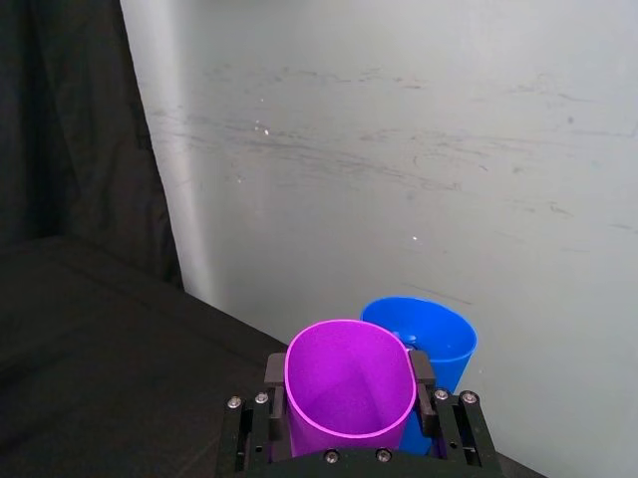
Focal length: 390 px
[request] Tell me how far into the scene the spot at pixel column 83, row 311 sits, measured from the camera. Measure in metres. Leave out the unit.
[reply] 0.522
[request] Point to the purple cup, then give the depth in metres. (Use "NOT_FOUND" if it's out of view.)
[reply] column 349, row 382, 0.173 metres
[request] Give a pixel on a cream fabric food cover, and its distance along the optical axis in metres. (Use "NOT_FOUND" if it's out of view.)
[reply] NOT_FOUND
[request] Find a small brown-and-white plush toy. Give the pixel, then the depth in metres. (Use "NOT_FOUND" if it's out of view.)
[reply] NOT_FOUND
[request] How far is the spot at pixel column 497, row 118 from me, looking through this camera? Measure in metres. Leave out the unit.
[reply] 0.513
